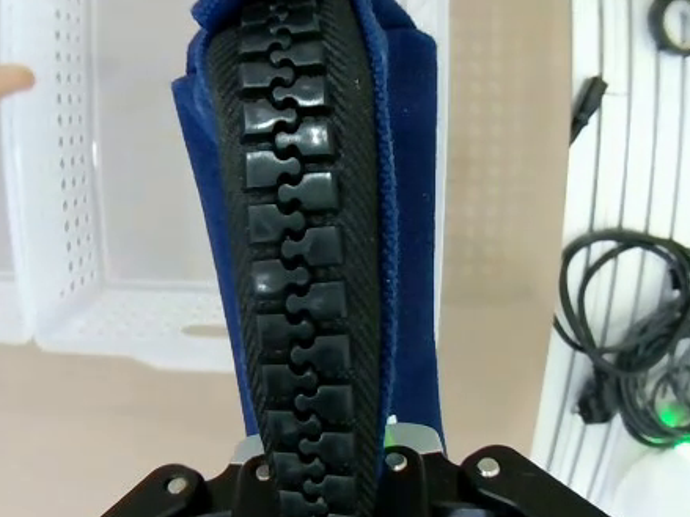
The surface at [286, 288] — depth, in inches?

I'd say 2.8 inches.

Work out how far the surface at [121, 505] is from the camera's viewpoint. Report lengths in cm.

It's 9.5 centimetres away.

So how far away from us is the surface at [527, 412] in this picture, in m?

The surface at [527, 412] sits about 0.374 metres away.

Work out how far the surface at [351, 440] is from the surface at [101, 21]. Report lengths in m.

About 0.316 metres, straight-line.

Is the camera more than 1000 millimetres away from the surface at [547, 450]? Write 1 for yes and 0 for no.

0

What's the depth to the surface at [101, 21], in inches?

Approximately 11.9 inches.

